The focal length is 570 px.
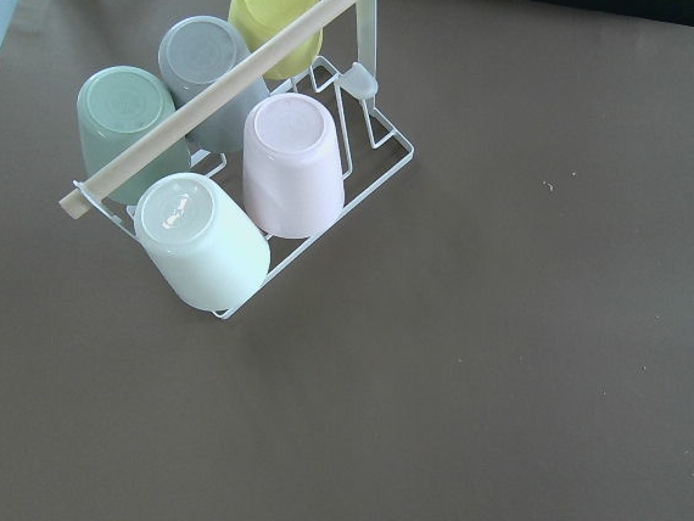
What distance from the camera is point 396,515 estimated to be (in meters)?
0.45

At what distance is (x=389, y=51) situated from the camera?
543 millimetres

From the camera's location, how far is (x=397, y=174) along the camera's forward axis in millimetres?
514

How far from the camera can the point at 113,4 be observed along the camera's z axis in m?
0.56

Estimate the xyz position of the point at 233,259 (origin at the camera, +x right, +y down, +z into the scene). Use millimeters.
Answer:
(-72, 0, 360)

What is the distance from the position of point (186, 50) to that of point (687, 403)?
1.548 ft

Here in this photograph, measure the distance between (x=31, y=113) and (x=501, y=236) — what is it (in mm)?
444

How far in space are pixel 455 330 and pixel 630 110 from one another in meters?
0.27

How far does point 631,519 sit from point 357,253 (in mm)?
308

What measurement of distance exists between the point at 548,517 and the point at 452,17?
1.503 feet

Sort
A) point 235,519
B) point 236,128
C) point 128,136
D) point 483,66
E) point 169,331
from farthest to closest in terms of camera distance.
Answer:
point 483,66 > point 169,331 > point 235,519 > point 236,128 > point 128,136

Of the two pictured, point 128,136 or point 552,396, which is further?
point 552,396

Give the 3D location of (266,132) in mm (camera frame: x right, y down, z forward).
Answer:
(-50, -79, 349)

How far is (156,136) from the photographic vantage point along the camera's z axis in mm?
336

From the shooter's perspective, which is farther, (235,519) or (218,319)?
(218,319)

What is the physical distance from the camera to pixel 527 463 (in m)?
0.45

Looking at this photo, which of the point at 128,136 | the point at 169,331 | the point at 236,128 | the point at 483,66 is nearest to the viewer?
the point at 128,136

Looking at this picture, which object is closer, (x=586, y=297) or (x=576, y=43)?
(x=586, y=297)

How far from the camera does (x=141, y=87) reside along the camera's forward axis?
1.183ft

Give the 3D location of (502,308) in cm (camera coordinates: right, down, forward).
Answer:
(13.4, 4.1, 48.4)

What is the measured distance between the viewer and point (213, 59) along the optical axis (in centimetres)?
36.4

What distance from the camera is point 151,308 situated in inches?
19.18

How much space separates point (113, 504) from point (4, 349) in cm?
15.9
